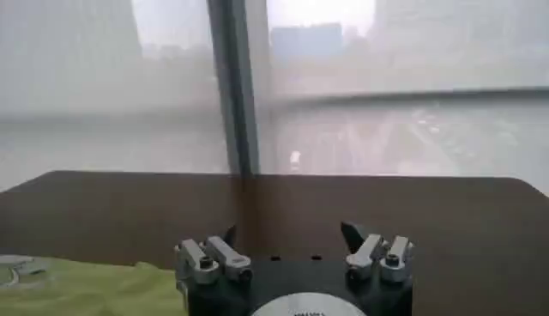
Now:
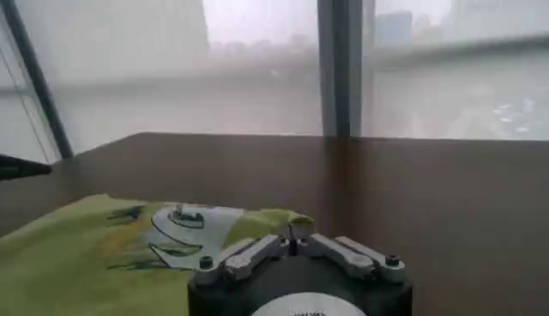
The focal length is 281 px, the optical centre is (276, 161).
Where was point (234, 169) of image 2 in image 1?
[135, 217]
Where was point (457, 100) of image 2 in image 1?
[328, 145]
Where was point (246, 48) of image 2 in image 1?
[158, 97]
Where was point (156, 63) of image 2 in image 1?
[71, 105]
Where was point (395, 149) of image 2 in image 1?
[265, 195]
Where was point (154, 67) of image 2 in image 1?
[69, 108]
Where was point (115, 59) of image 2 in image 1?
[25, 98]
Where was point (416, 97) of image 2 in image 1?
[298, 143]
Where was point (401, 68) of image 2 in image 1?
[285, 120]
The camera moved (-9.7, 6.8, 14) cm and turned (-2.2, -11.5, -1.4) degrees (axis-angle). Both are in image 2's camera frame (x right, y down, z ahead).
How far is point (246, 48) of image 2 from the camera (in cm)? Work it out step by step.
Match in image 1: (158, 97)
Lens distortion: small
Corrected for the turn = (158, 97) rotated by (2.2, 11.5, 1.4) degrees = (221, 88)
Parallax in y = 88 - 48 = 40 px
Pixels from centre = 88 - 161 = -73 px
Depth = (focal length * move down - pixels from centre * move ahead) / parallax = (281 * 6.8 - (-73) * 14) / 40 = (1910.8 - (-1022)) / 40 = 2932.8 / 40 = 73.3 cm
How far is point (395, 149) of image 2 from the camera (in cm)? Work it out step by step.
Match in image 1: (265, 195)
Lens distortion: small
Corrected for the turn = (265, 195) rotated by (2.2, 11.5, 1.4) degrees = (321, 185)
Parallax in x = 321 - 395 = -74 px
Pixels from centre = 321 - 276 = 45 px
Depth = (focal length * move right - pixels from centre * move ahead) / parallax = (281 * (-9.7) - 45 * 14) / (-74) = (-2725.7 - 630) / (-74) = -3355.7 / (-74) = 45.3 cm
